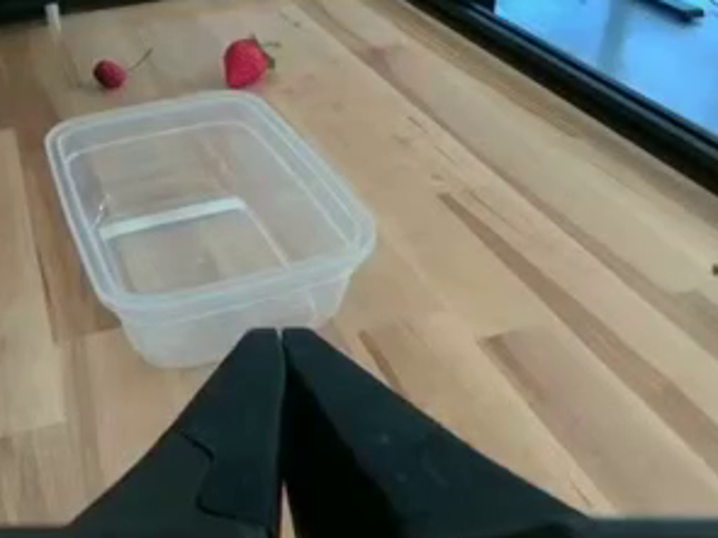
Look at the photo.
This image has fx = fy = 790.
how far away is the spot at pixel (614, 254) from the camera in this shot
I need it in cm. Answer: Approximately 42.9 centimeters.
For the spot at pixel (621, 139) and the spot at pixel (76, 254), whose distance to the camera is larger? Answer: The spot at pixel (621, 139).
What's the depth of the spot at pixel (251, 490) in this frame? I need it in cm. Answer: Approximately 6.3 centimeters.
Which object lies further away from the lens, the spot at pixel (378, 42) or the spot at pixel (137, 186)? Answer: The spot at pixel (378, 42).
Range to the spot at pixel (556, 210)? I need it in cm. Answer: Approximately 46.0 centimeters.
